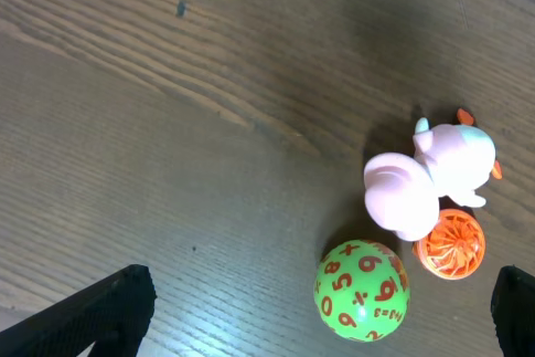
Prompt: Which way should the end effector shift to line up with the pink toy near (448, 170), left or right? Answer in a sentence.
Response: With the gripper as reference, the pink toy near (448, 170) sits to the right.

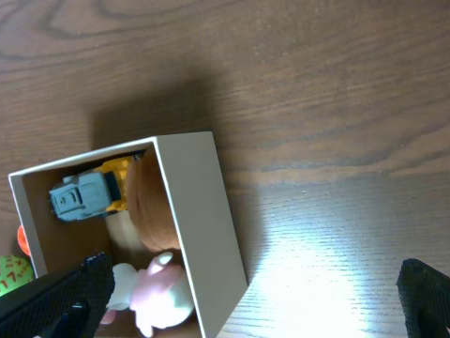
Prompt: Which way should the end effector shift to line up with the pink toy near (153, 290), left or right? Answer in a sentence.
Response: With the gripper as reference, the pink toy near (153, 290) sits to the left.

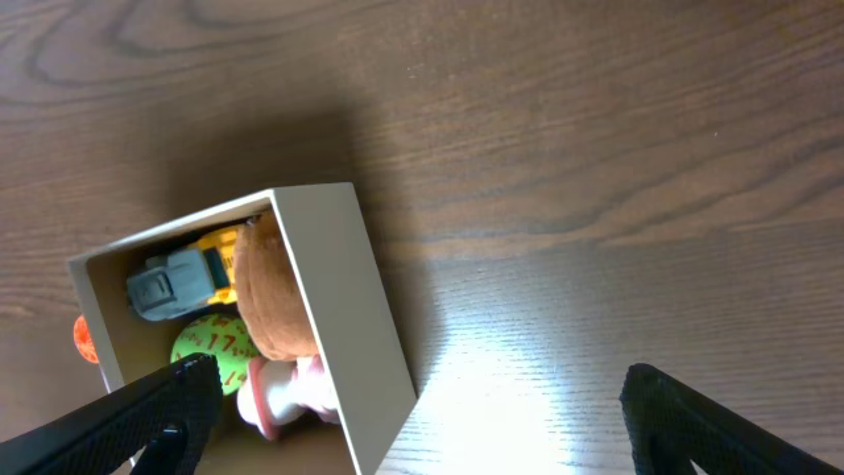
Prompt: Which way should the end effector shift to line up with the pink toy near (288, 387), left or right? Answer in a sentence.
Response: With the gripper as reference, the pink toy near (288, 387) sits to the left.

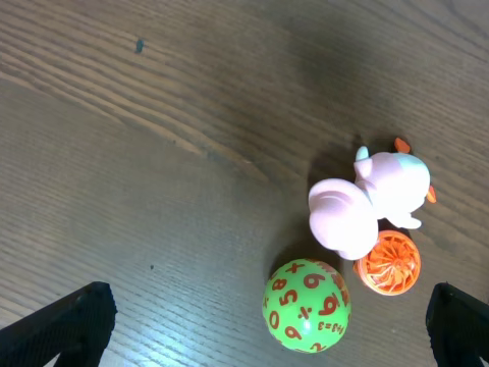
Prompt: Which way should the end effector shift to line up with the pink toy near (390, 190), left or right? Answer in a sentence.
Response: With the gripper as reference, the pink toy near (390, 190) sits to the right.

